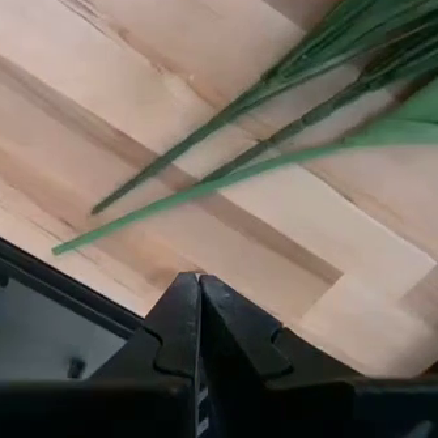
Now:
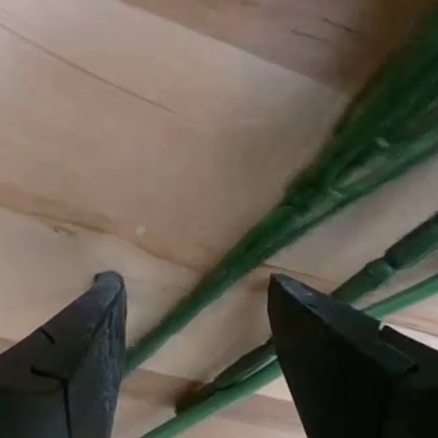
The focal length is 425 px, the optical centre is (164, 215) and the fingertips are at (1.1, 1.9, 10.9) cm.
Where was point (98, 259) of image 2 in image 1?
[169, 89]
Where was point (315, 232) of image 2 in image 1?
[274, 102]
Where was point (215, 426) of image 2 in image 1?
[192, 210]
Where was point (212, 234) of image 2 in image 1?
[226, 85]
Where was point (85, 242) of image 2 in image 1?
[165, 77]
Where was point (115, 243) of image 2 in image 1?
[178, 81]
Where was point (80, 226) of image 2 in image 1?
[164, 67]
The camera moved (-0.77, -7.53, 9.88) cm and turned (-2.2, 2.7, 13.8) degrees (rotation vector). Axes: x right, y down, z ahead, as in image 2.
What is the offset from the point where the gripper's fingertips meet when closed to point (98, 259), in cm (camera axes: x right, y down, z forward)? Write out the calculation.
Match in image 1: (169, 89)
Lens distortion: small
Corrected for the turn = (169, 89) rotated by (2.2, -2.7, -13.8) degrees = (116, 76)
Disparity in y = 76 − 259 = -183 px
Pixels from centre = 76 − 215 = -139 px
Depth = (focal length × move down − pixels from centre × move ahead) / disparity = (425 × (-7.53) − (-139) × 9.88) / (-183) = (-3200.25 − (-1373.32)) / (-183) = -1826.93 / (-183) = 10.0 cm
Right of the camera = (x − centre x) × depth / focal length = (98 − 164) × 10.0 / 425 = -1.6 cm
Down from the camera = (y − centre y) × depth / focal length = (259 − 215) × 10.0 / 425 = 1.0 cm
Offset = (right, down, depth) − fingertips = (-1.6, 1.0, 10.0) − (1.1, 1.9, 10.9) = (-2.7, -0.9, -0.9) cm
Between the fingers? maybe
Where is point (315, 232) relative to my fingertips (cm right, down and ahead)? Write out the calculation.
Match in image 1: (274, 102)
Lens distortion: small
Corrected for the turn = (274, 102) rotated by (2.2, -2.7, -13.8) degrees = (222, 65)
Disparity in y = 65 − 232 = -167 px
Pixels from centre = 65 − 215 = -150 px
Depth = (focal length × move down − pixels from centre × move ahead) / disparity = (425 × (-7.53) − (-150) × 9.88) / (-167) = (-3200.25 − (-1482)) / (-167) = -1718.25 / (-167) = 10.3 cm
Right of the camera = (x − centre x) × depth / focal length = (315 − 164) × 10.3 / 425 = 3.7 cm
Down from the camera = (y − centre y) × depth / focal length = (232 − 215) × 10.3 / 425 = 0.4 cm
Offset = (right, down, depth) − fingertips = (3.7, 0.4, 10.3) − (1.1, 1.9, 10.9) = (2.6, -1.5, -0.6) cm
Between the fingers? maybe
